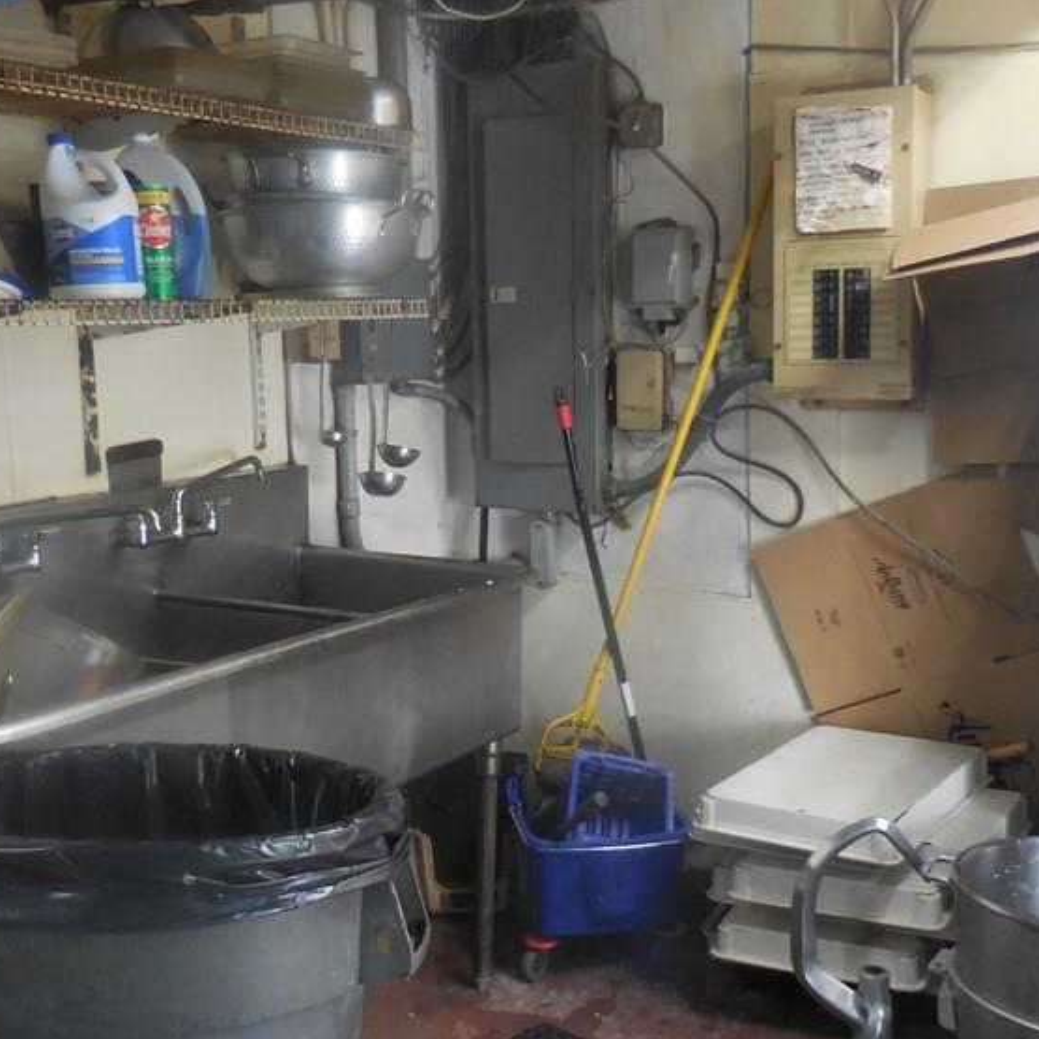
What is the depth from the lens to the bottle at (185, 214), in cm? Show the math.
Opposite edges: (138, 134), (209, 298)
Physical size across the view ≈ 34.6 cm
Size in pixels = √((209 − 138)² + (298 − 134)²) = 179 px
Focal length ≈ 1380 px
Distance = focal length × physical size ÷ size in pixels = 1380 × 34.6 ÷ 179 = 266.7 cm
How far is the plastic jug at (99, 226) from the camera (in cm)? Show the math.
Opposite edges: (65, 133), (80, 300)
Physical size across the view ≈ 30.0 cm
Size in pixels = √((80 − 65)² + (300 − 133)²) = 168 px
Distance = focal length × physical size ÷ size in pixels = 1380 × 30.0 ÷ 168 = 246.4 cm
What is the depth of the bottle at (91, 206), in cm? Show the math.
Opposite edges: (64, 133), (79, 300)
Physical size across the view ≈ 29.9 cm
Size in pixels = √((79 − 64)² + (300 − 133)²) = 168 px
Distance = focal length × physical size ÷ size in pixels = 1380 × 29.9 ÷ 168 = 245.6 cm
